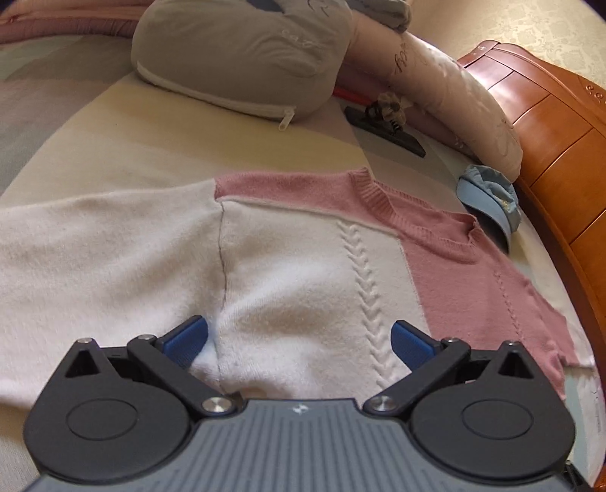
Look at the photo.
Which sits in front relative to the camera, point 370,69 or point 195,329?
point 195,329

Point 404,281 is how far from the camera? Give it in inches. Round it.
9 in

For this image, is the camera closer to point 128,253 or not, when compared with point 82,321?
nope

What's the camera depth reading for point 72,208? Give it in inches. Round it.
5 in

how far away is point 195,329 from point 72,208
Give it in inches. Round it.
5 in

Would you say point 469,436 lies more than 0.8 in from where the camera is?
yep

